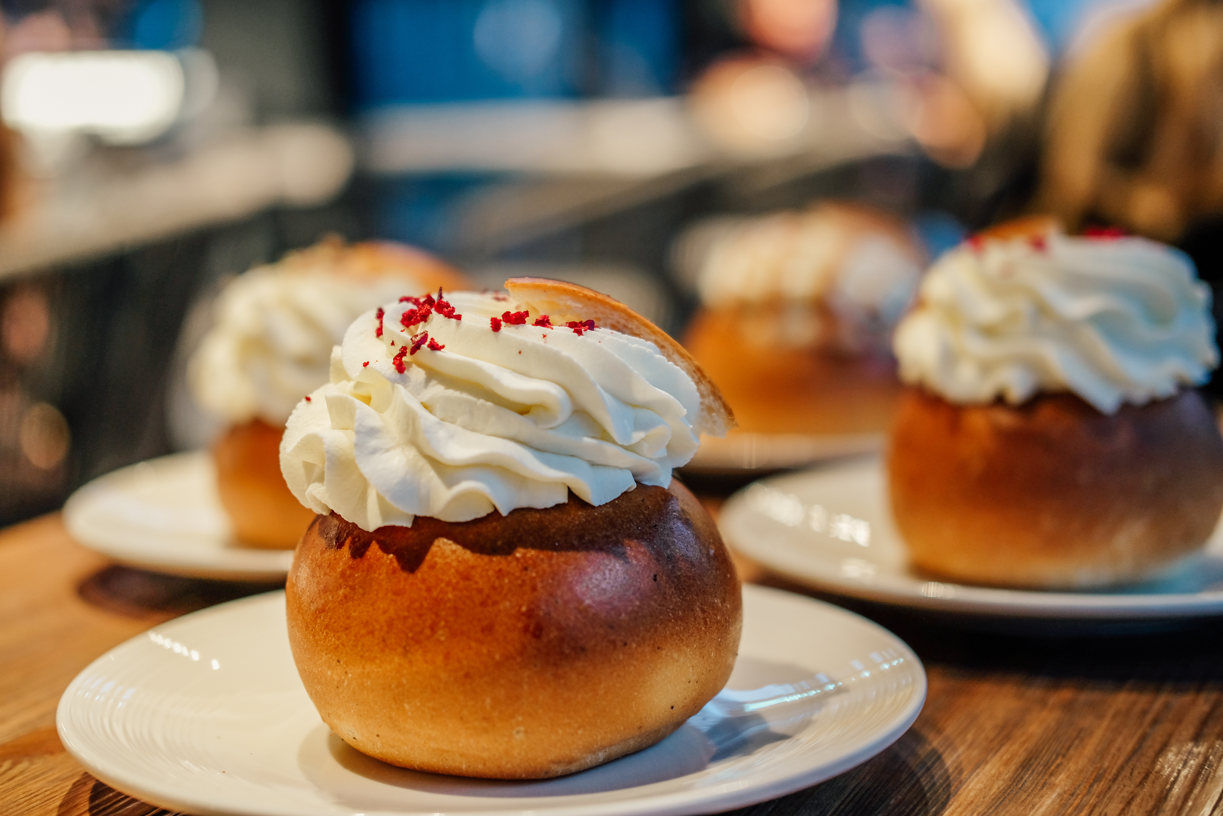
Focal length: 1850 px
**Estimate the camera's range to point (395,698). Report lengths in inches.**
14.6 inches

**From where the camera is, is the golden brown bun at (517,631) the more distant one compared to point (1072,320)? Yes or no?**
no

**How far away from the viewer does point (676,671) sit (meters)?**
0.379 meters

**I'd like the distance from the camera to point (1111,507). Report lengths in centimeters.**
47.5 centimeters

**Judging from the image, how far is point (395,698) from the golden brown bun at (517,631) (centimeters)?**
2.9 centimeters

